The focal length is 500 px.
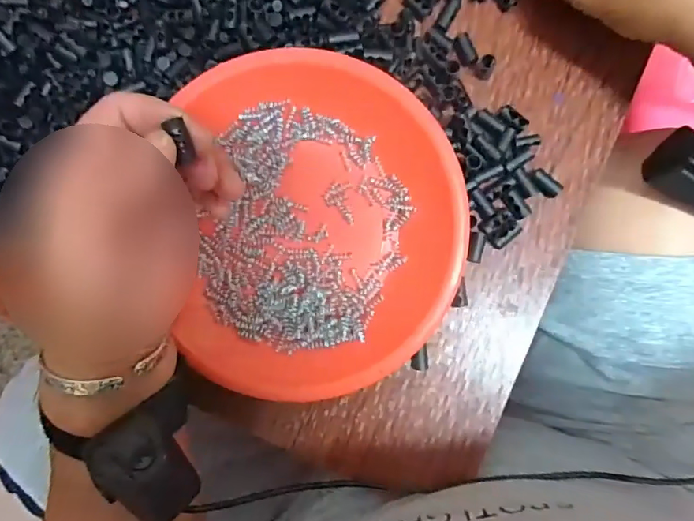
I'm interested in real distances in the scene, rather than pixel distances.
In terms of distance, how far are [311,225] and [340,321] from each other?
6.1cm

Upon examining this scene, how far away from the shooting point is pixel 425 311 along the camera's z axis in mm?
289

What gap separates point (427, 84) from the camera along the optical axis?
1.018 feet

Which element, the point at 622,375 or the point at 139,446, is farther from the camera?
the point at 622,375

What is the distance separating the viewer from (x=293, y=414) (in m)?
0.313

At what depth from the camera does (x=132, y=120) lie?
0.202 metres

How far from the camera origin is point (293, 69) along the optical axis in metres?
0.289

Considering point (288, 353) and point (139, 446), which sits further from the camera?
point (288, 353)

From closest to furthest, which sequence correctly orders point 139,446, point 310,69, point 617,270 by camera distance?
point 139,446 → point 310,69 → point 617,270

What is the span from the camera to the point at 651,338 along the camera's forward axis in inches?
12.40

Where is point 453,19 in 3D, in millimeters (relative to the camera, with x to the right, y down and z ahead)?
(64, -146, 310)

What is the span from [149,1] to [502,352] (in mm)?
314

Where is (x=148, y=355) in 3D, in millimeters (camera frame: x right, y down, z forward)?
(-94, 45, 231)

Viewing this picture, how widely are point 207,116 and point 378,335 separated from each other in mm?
164

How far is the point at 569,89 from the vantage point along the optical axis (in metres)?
0.312

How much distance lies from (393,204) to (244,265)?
98mm

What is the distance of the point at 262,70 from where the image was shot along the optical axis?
0.287m

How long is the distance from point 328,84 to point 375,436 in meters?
0.212

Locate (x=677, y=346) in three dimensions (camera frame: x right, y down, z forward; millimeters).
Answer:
(196, 51, 313)

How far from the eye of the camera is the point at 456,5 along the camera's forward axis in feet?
1.019

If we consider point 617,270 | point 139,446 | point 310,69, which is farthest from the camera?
point 617,270

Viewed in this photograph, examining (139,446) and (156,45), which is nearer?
(139,446)

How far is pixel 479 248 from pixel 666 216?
0.361 feet
